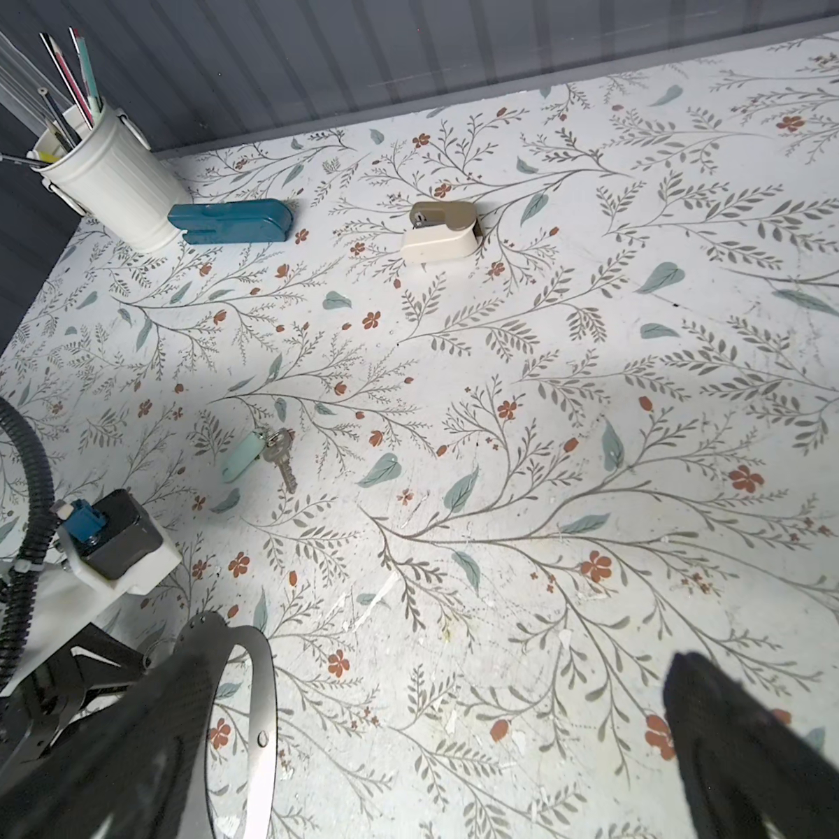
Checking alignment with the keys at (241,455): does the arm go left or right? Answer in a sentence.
Horizontally, the keys at (241,455) are offset from the gripper to the left.
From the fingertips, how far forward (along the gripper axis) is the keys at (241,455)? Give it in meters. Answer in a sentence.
The keys at (241,455) lie ahead of the gripper tips, along the gripper axis, by 0.260 m.
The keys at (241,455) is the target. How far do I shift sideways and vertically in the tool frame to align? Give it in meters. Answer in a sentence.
To center the keys at (241,455) on the tool axis, the gripper moves 0.153 m left and 0.112 m down.
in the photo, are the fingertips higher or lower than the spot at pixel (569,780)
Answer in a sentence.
In the photo, the fingertips appear higher than the spot at pixel (569,780).
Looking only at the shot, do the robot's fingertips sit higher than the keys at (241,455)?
No.
